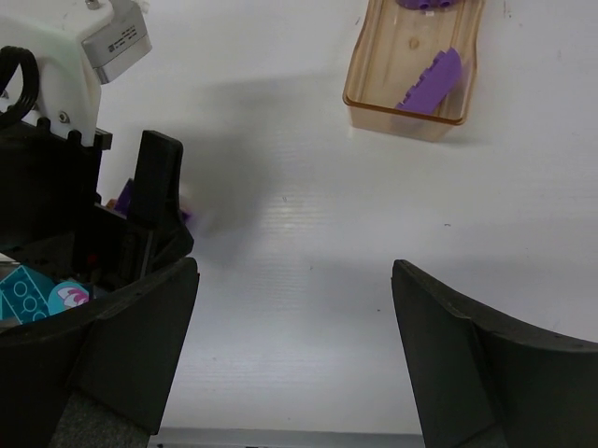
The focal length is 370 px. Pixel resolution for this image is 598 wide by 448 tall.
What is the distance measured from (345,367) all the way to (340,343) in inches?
0.77

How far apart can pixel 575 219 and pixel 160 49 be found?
0.375 meters

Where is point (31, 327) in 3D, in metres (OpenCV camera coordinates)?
(-0.060, 0.023, 0.079)

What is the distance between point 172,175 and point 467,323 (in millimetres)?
175

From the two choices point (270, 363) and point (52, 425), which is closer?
point (52, 425)

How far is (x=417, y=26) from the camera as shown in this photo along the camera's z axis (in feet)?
0.973

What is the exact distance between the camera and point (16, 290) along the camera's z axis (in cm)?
31.3

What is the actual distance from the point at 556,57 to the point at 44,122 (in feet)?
1.148

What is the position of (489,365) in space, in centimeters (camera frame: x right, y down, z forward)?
(3.5, 2.8, 7.0)

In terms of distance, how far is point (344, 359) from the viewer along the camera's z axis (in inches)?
11.83

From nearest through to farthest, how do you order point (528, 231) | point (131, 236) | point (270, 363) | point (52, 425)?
point (52, 425), point (131, 236), point (528, 231), point (270, 363)

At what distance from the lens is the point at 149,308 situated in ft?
0.345

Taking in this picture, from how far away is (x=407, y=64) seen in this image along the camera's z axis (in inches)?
11.68

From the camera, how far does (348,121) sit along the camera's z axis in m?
0.304

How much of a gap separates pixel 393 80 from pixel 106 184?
10.60 inches

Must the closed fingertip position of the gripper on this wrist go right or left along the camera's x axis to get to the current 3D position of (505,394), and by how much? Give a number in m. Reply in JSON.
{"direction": "right", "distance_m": 0.041}

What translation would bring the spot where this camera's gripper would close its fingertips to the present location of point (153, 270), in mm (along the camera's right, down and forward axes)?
(-93, 12, 85)

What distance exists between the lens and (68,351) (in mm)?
70

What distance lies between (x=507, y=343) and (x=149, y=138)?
0.190 metres

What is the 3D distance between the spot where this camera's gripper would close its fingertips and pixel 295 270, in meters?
0.160

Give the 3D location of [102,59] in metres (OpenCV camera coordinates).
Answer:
(-0.093, -0.074, 0.165)

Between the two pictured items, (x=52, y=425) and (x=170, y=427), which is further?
(x=170, y=427)

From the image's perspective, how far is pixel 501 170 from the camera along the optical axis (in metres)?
0.287

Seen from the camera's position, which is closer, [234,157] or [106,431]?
[106,431]

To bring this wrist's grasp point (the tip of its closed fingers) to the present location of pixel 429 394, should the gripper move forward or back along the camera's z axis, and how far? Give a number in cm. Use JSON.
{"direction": "back", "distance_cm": 4.5}

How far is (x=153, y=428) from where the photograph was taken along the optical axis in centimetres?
10.9

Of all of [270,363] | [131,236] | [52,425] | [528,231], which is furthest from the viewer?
[270,363]
